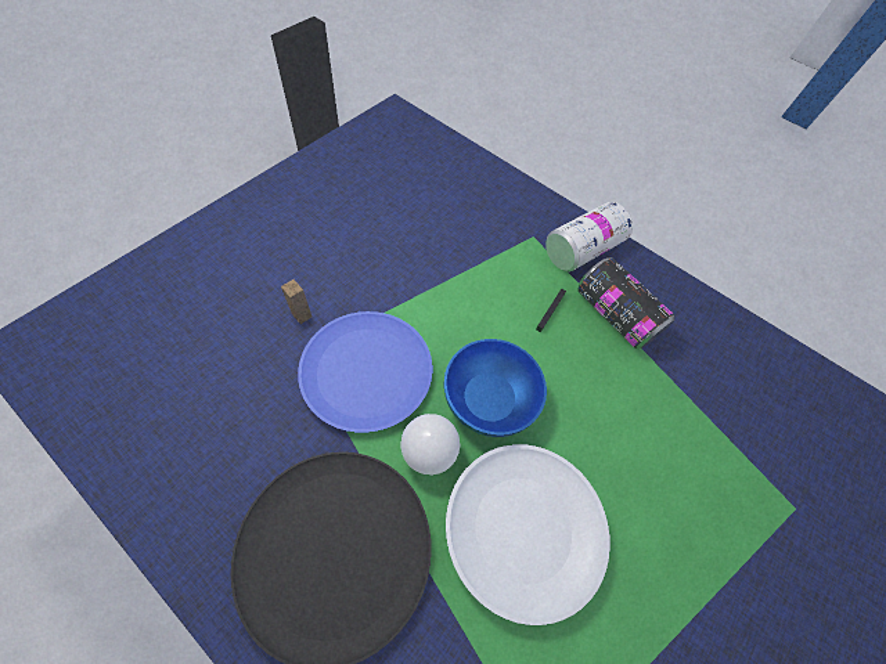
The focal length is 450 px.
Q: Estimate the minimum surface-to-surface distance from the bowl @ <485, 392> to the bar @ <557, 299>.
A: 6.9 cm
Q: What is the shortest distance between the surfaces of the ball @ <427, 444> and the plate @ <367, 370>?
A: 1.6 cm
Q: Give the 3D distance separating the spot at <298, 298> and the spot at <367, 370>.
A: 12.5 cm
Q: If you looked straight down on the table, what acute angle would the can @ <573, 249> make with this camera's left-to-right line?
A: 35°
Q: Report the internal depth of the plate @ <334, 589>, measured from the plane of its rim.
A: 1.1 cm
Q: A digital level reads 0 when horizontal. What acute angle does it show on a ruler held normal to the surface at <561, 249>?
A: 0°
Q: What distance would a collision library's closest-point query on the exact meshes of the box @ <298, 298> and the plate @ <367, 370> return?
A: 3.0 cm
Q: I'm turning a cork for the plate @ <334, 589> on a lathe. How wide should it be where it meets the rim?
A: 19.7 cm
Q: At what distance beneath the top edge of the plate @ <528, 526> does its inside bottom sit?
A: 2.0 cm
